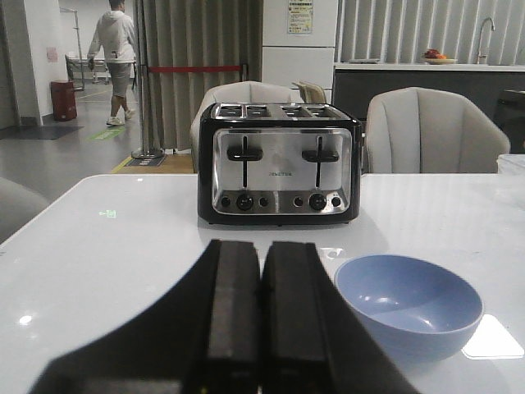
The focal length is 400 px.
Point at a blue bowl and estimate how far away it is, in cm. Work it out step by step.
Position in the image: (418, 309)
Edge pixels: (365, 256), (458, 349)
Apparent size = sqrt((458 - 365)**2 + (349 - 256)**2) = 132 px
Physical size ~ 13.3 cm
Distance = focal length * physical size / apparent size = 400 * 13.3 / 132 = 40.3 cm
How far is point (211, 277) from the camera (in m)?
0.095
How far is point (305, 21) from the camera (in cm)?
309.1
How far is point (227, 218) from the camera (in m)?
0.631
